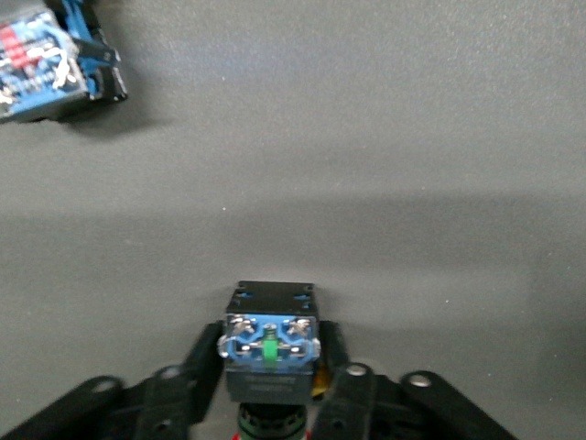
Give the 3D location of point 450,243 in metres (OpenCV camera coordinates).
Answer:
(0.064, 0.008, 0.146)

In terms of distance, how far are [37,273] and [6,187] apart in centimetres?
3.9

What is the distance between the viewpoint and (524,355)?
0.158 meters

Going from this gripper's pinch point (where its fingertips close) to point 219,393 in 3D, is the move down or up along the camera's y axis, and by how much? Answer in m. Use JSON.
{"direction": "down", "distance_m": 0.019}

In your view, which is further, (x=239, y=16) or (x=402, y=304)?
(x=402, y=304)

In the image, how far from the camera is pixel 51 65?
4.25 inches

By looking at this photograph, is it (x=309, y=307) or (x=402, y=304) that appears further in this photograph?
(x=402, y=304)

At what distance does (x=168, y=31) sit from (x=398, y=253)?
0.403 ft

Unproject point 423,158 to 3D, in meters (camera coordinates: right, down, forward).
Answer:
(0.050, -0.026, 0.138)

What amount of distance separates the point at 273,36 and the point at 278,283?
96 millimetres

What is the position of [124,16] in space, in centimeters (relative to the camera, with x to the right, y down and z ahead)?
(-6.2, -7.5, 12.7)

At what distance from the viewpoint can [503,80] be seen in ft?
0.424

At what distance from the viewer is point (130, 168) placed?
0.142m

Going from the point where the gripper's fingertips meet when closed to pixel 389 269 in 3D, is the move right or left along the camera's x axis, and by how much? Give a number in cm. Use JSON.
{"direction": "right", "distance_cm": 5.0}

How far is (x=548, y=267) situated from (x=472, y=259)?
0.106 feet

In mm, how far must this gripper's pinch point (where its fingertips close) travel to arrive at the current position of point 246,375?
37

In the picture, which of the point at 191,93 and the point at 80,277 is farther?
the point at 80,277

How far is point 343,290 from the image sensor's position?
0.153 m

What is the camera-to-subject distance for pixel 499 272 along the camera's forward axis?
0.488 feet

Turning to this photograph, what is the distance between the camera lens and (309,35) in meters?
0.127

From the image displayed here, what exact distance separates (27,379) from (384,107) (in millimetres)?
204

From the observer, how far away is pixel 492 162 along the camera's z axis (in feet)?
0.450

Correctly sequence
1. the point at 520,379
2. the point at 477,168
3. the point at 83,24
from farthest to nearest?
the point at 520,379, the point at 477,168, the point at 83,24

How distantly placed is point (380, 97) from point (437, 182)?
4.0 cm

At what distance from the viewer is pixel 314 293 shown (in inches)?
6.03

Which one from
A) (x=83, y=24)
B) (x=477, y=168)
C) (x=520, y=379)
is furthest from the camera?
(x=520, y=379)

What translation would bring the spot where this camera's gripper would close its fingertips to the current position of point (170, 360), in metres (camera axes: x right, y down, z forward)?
(-0.048, 0.001, 0.000)
